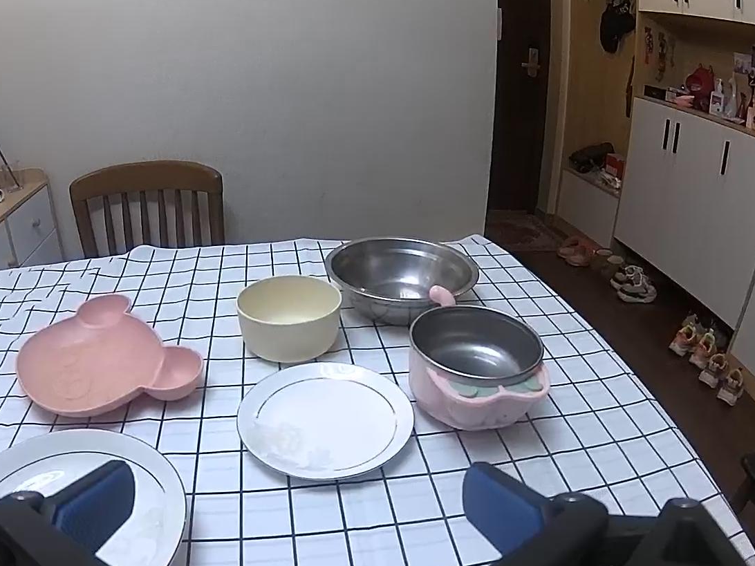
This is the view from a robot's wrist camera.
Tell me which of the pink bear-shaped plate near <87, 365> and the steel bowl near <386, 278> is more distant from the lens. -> the steel bowl
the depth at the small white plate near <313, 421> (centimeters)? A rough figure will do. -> approx. 46 cm
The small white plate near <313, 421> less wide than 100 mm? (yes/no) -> no
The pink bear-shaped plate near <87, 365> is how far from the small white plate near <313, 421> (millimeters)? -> approx. 272 mm
